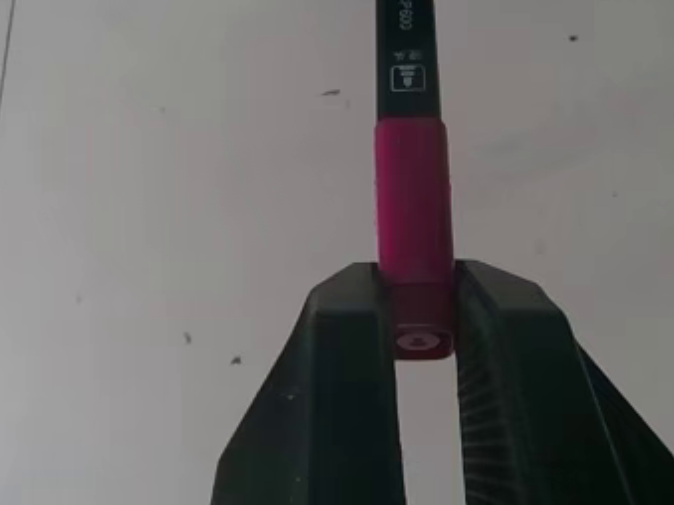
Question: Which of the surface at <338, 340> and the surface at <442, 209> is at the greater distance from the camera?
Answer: surface at <442, 209>

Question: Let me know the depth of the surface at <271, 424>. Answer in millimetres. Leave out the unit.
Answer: 70

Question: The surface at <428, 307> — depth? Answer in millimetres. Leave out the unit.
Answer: 97

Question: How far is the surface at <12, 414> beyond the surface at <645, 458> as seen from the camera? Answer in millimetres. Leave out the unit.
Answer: 181

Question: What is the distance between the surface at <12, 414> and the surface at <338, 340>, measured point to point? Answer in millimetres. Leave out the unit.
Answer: 205

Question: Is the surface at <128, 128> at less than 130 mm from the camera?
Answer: no

